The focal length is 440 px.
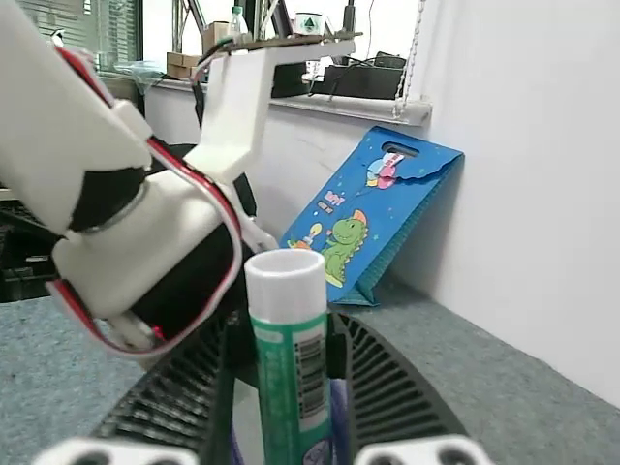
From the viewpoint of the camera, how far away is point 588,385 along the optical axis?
0.468 metres

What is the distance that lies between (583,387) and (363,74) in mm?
595

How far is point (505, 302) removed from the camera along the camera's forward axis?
54.4 cm

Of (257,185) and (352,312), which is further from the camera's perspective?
(257,185)

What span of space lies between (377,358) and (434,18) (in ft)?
2.020

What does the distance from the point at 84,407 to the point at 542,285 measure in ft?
1.578

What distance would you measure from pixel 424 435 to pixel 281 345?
0.042 meters

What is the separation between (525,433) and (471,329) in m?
0.177

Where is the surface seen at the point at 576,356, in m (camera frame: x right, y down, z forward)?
(0.280, 0.133, 0.477)

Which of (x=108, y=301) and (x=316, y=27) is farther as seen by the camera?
(x=316, y=27)

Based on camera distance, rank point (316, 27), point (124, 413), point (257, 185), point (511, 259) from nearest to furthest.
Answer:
1. point (124, 413)
2. point (511, 259)
3. point (316, 27)
4. point (257, 185)

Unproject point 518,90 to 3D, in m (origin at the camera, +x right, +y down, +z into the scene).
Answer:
(0.230, -0.165, 0.506)

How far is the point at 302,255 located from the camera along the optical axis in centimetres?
11.2

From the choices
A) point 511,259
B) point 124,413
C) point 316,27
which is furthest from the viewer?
point 316,27

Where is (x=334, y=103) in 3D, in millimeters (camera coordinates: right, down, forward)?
(29, -245, 825)

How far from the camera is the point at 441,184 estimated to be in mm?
583

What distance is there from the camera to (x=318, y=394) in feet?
0.380

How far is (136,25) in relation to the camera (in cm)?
219.6

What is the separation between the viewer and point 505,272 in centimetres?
54.0

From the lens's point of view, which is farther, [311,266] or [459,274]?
[459,274]

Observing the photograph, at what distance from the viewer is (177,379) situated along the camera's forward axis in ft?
0.300

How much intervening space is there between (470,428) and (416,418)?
14.33 inches

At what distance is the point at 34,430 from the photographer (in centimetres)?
34.4
